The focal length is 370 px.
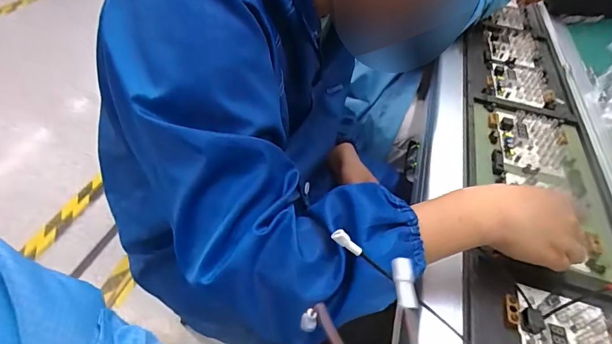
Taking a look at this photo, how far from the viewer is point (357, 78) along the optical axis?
0.879 meters

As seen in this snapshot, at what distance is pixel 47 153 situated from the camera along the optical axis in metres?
1.639

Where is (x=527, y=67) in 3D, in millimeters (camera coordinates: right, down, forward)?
(462, -220, 768)

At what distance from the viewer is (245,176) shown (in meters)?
0.342

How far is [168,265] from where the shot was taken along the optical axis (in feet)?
1.880

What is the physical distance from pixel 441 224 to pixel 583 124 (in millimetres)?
476

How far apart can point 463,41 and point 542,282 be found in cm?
58.7

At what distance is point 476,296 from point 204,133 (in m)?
0.326

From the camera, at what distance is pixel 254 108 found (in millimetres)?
355

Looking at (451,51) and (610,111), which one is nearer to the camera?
(610,111)

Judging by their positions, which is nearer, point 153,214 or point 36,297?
point 36,297

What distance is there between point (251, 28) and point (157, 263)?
39.6 cm

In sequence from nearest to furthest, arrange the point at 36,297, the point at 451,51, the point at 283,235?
the point at 36,297, the point at 283,235, the point at 451,51

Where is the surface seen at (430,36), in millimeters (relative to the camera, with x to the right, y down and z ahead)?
(191, -209, 563)

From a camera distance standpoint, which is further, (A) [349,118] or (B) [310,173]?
(A) [349,118]

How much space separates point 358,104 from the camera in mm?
910

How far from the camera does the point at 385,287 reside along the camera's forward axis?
0.317 meters

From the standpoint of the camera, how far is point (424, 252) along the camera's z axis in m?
0.348

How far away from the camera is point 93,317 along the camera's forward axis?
0.879 ft

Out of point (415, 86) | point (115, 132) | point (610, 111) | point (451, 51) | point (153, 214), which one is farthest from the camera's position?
point (415, 86)

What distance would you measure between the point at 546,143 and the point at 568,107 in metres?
0.151

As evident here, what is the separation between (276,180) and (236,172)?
1.78 inches

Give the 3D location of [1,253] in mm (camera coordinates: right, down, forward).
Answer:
(-180, 48, 220)
